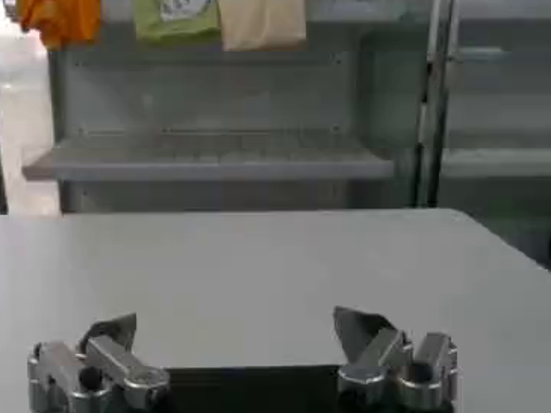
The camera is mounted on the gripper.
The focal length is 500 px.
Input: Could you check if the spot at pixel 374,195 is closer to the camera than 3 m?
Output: Yep
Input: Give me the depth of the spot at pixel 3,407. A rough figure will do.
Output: That's 0.3 m.
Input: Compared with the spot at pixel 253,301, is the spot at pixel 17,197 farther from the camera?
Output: Yep
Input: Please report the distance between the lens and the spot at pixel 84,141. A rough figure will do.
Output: I'd say 1.4 m.
